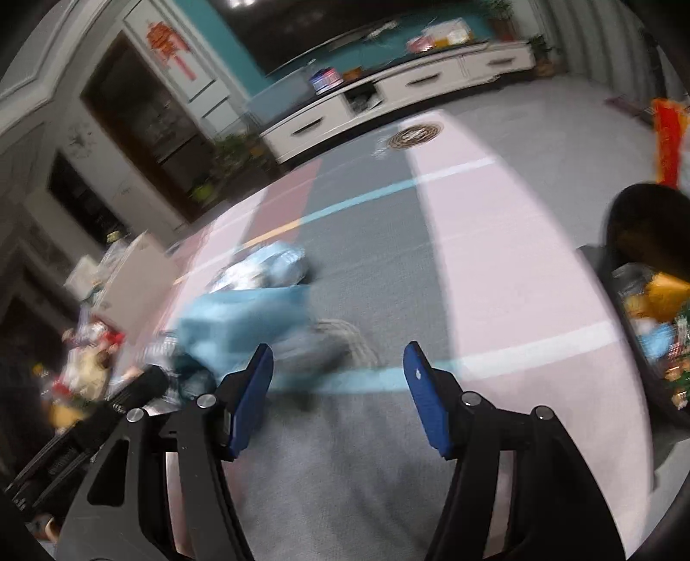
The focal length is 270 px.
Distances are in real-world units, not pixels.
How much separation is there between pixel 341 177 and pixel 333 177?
1.7 cm

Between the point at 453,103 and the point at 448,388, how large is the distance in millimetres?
1851

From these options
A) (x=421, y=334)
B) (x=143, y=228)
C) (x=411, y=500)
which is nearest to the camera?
(x=411, y=500)

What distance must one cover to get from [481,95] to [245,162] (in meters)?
1.731

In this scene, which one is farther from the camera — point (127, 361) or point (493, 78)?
point (493, 78)

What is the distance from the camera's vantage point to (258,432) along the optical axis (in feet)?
0.563

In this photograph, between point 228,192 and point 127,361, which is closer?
point 127,361

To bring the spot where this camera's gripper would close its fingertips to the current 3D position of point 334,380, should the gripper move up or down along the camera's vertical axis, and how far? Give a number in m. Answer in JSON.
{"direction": "down", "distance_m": 0.031}

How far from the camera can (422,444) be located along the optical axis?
0.398ft

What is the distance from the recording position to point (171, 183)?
2320 mm

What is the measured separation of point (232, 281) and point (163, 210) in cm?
285.6

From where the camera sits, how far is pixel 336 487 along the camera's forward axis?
124mm

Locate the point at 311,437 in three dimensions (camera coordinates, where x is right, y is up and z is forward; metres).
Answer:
(-0.020, -0.102, 0.153)

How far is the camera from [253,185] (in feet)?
5.524

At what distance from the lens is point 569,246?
0.456 ft

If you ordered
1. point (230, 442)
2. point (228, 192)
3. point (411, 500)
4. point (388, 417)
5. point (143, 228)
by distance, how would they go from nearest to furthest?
point (230, 442) → point (411, 500) → point (388, 417) → point (228, 192) → point (143, 228)

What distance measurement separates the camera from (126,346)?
0.414 meters

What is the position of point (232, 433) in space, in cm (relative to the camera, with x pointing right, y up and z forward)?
(-3.3, -4.5, 6.5)

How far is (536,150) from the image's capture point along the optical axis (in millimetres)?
768

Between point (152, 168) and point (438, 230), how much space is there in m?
3.021

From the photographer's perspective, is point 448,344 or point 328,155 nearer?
point 448,344

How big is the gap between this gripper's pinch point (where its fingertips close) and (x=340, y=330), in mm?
68

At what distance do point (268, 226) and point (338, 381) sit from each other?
0.893ft

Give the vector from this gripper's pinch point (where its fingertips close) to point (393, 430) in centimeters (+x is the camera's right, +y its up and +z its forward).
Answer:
(2.9, -4.9, 0.5)

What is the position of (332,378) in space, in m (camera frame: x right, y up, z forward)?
(-0.006, -0.066, 0.176)

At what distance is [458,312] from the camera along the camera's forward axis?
161 mm

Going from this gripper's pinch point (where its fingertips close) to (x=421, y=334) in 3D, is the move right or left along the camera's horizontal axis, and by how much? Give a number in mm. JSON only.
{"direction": "right", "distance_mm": 50}
